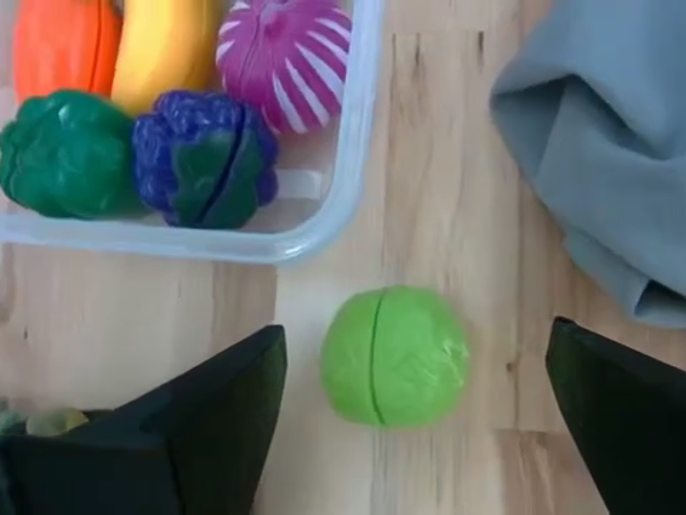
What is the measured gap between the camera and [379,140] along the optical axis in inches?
7.67

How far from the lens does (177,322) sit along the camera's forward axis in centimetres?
20.1

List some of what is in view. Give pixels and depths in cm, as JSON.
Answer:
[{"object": "banana", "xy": [166, 52], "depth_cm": 18.0}]

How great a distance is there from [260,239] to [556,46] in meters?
0.114

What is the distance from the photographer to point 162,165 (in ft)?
0.489

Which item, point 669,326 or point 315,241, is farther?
point 669,326

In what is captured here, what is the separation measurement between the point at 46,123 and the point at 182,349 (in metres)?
0.098

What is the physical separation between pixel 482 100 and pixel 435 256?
0.224ft

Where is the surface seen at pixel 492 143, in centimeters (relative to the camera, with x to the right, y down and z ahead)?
(6.1, -4.7, 18.7)

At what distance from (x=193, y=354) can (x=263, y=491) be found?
63 millimetres

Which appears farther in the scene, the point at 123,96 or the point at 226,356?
the point at 123,96

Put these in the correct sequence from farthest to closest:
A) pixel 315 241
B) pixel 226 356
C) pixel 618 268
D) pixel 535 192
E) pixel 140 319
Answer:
pixel 140 319, pixel 535 192, pixel 618 268, pixel 315 241, pixel 226 356

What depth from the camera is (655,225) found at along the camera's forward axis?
0.135 m

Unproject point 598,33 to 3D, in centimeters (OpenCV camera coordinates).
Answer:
(8.0, -7.0, 14.1)

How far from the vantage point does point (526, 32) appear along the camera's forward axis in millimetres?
190

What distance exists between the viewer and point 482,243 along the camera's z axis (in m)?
0.183

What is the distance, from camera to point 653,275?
14.1 centimetres

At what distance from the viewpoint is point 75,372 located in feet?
0.677
